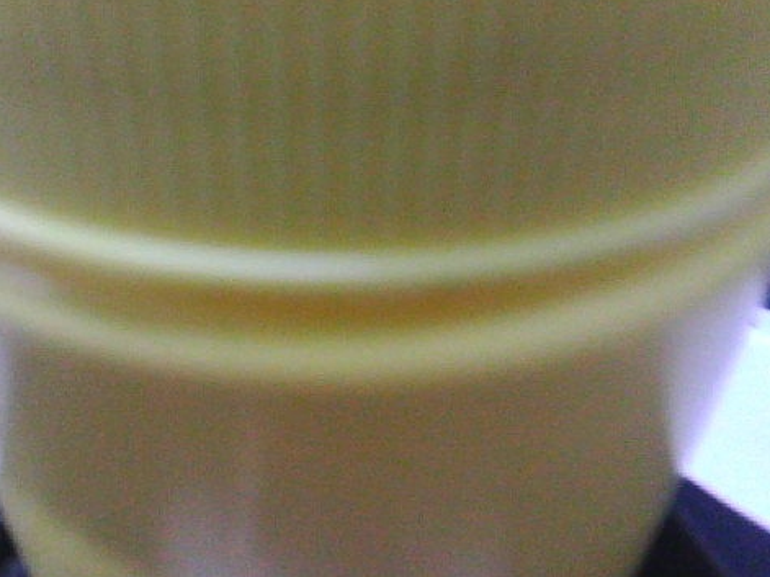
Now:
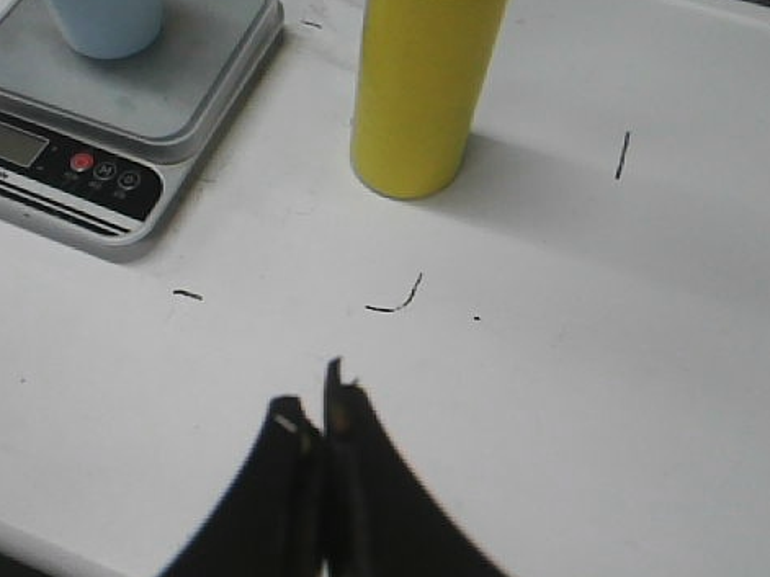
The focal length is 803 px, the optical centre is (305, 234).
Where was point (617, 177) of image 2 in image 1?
out of view
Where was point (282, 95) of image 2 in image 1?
hidden
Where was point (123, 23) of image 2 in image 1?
out of view
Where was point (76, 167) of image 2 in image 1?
out of view
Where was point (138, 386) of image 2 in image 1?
out of view
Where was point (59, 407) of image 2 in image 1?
out of view
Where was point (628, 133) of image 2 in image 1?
out of view
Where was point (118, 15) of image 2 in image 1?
out of view
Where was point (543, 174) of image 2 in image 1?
out of view
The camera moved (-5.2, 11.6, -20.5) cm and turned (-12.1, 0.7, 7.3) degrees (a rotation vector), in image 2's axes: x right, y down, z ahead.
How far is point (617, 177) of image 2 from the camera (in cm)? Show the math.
In image 1: out of view, so can't triangulate
Depth ≈ 45.9 cm
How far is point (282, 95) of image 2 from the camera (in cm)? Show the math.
In image 1: hidden, so can't triangulate
Depth ≈ 48.8 cm
